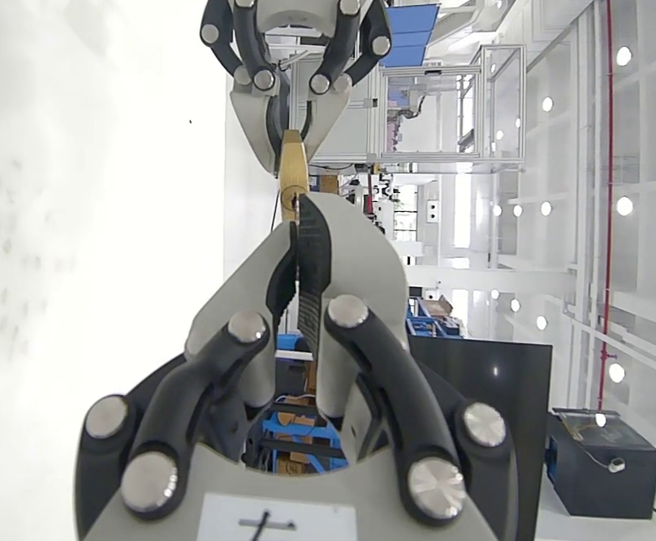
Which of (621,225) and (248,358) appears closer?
(248,358)

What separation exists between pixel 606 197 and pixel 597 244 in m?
0.62

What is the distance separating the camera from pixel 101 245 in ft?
0.94

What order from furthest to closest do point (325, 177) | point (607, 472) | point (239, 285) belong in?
point (325, 177)
point (607, 472)
point (239, 285)

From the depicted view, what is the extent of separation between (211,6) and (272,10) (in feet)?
0.10

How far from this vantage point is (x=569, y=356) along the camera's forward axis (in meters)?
5.56

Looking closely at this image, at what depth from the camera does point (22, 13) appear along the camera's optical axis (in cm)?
19.0

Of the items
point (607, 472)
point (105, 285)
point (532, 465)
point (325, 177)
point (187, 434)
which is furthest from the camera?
point (325, 177)

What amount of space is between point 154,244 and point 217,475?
0.34m

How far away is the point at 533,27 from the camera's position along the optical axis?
18.775ft

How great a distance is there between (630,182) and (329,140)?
12.963ft

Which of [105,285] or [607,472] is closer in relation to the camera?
[105,285]

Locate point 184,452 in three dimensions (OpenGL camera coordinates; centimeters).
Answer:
(-2.3, -3.0, -6.4)

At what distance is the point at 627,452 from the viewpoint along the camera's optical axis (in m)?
2.54

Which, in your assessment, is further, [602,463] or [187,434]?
[602,463]

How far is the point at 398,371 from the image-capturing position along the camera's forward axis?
0.08 meters

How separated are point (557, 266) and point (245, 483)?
676.3cm

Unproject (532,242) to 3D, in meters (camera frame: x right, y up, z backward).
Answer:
(3.187, 0.448, -6.435)

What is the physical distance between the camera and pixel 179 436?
0.215 ft

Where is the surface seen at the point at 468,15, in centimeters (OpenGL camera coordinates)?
(228.2, 406.5, -596.8)

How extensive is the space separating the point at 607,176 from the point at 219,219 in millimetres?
6087

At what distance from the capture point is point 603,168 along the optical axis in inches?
203.39

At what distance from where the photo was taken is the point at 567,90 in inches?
226.19
